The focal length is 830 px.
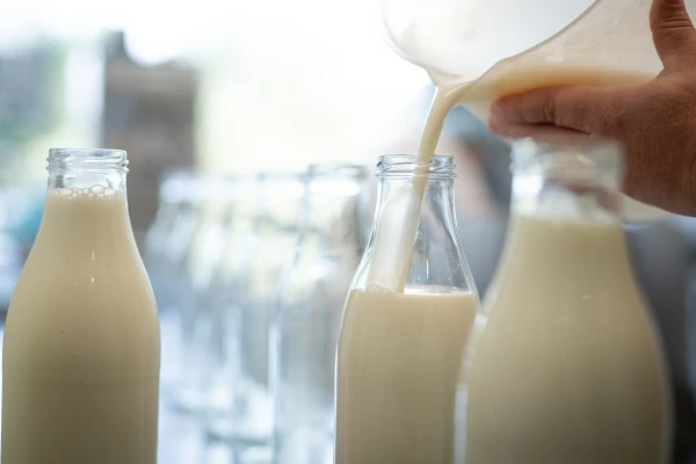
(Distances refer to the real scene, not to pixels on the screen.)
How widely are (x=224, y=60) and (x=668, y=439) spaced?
1375mm

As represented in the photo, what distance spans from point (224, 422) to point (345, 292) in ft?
0.89

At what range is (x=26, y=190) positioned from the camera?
1.66 meters

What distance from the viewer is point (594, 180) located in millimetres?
423

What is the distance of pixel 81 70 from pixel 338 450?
4.12 ft

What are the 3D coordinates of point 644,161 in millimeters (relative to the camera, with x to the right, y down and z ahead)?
(243, -58, 680)

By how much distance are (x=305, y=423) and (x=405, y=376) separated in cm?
28

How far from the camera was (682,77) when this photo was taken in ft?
2.11

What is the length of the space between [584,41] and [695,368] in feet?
4.05

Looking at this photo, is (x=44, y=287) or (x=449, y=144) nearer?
(x=44, y=287)

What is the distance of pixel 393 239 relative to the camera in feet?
1.96

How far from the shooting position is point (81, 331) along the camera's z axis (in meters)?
0.59

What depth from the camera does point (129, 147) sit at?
165 centimetres

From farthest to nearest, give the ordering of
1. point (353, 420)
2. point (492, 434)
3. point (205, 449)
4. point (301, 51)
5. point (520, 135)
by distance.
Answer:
point (301, 51) → point (205, 449) → point (520, 135) → point (353, 420) → point (492, 434)

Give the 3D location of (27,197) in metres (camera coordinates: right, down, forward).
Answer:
(-0.64, -0.07, 1.66)

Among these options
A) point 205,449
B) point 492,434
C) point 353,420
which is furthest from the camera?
point 205,449

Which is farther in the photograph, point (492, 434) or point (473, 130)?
point (473, 130)

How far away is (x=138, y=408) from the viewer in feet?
1.95

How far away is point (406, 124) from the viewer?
62.4 inches

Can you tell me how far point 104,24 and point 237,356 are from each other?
78 centimetres

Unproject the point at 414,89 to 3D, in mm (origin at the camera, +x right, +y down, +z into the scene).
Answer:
(127, -270, 1572)

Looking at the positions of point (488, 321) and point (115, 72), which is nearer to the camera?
point (488, 321)

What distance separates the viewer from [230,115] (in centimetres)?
171
